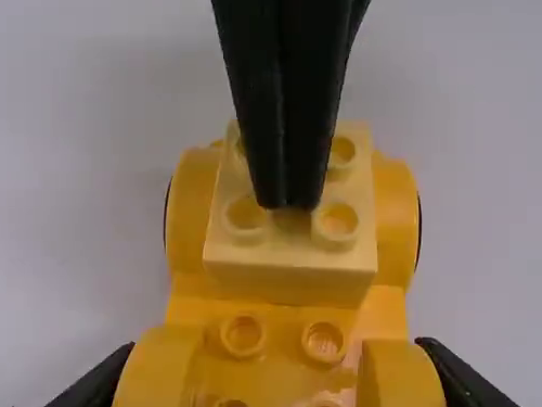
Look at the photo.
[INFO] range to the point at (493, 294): 12 cm
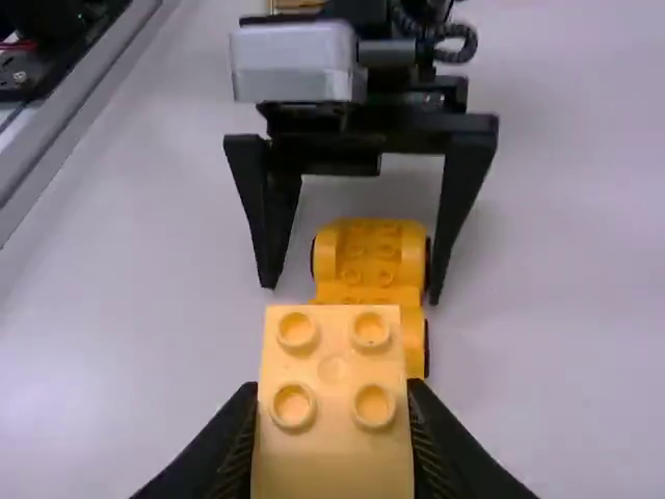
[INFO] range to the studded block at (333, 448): 8 cm
